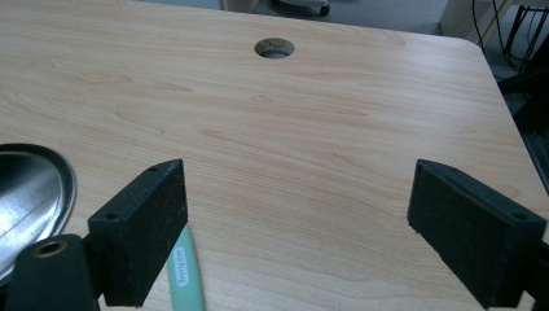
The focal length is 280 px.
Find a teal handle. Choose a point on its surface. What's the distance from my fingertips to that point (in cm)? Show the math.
Where the fingertips would meet: pixel (296, 171), depth ~ 11.2 cm
Teal handle: pixel (184, 271), depth ~ 16.8 cm
Ahead = object depth - fingertip depth = 16.8 - 11.2 = 5.6 cm
Right of the fingertips ~ -6.2 cm
Down from the fingertips ~ 6.3 cm
Distance = sqrt(ahead**2 + right**2 + down**2) = sqrt(5.6**2 + (-6.2)**2 + 6.3**2) = 10.5 cm
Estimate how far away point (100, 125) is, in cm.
25.8
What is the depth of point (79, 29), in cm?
37.8
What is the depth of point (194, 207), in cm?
20.4
